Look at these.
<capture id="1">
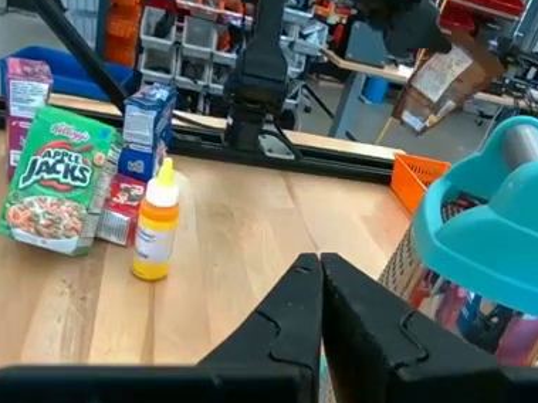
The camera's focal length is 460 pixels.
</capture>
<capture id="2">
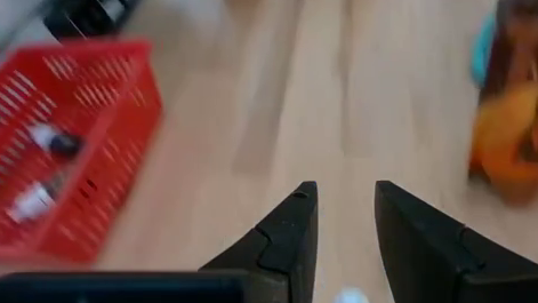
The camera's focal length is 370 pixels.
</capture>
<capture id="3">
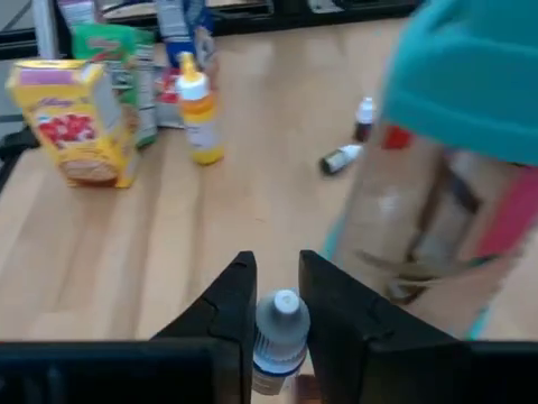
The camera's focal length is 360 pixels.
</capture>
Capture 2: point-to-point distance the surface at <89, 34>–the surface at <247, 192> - 0.221 m
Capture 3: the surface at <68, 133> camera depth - 0.323 m
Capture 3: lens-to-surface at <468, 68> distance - 0.124 m
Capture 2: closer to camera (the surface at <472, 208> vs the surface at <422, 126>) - The surface at <472, 208>
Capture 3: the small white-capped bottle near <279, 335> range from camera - 0.086 m
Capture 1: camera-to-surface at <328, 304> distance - 0.086 m
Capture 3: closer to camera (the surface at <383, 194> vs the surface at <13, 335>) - The surface at <383, 194>
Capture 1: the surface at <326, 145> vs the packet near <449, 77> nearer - The packet near <449, 77>
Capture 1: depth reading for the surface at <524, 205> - 0.202 m
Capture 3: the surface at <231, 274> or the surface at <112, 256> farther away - The surface at <112, 256>
